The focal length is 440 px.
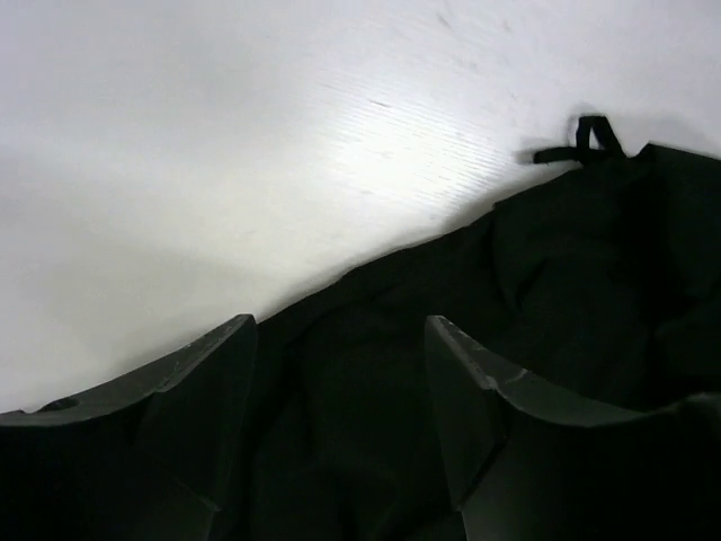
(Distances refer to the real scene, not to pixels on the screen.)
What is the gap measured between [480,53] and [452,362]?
0.27m

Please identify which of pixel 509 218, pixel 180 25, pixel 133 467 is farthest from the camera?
pixel 509 218

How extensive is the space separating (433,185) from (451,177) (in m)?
0.01

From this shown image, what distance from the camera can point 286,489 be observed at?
0.29 m

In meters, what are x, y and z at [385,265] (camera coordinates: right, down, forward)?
(0.014, -0.007, 0.270)

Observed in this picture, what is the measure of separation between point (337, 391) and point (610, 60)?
0.31 meters

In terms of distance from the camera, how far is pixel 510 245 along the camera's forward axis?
29.3 cm

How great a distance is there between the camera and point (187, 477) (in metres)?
0.09

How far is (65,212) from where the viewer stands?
25.7 centimetres

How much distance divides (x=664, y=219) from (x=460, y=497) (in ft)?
0.93

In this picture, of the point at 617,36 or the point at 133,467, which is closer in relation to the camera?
the point at 133,467

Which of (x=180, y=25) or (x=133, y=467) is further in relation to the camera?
(x=180, y=25)

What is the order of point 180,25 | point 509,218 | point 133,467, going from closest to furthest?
point 133,467, point 180,25, point 509,218

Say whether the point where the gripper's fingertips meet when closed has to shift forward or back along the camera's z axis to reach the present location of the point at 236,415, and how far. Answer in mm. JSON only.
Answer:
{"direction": "back", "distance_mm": 24}

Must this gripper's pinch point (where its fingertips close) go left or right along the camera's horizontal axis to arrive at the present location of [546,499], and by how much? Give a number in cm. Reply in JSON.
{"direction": "right", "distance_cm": 3.2}

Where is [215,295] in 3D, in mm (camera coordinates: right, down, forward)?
(-97, 12, 288)

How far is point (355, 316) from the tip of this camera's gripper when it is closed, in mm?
118

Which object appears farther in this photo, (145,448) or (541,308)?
(541,308)

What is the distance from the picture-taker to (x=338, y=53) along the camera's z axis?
0.28 metres

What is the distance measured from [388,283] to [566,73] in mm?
210

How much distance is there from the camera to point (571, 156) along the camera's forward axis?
31.6cm

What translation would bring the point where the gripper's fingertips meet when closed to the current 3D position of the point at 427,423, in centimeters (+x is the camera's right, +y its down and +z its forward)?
(4.6, 7.5, 12.5)

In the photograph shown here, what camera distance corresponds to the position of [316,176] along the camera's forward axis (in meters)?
0.29

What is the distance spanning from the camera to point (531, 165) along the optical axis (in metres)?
0.33

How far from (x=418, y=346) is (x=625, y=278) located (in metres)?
0.17

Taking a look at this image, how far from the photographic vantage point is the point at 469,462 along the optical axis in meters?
0.09

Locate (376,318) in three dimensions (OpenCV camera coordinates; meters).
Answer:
(0.008, 0.025, 0.268)
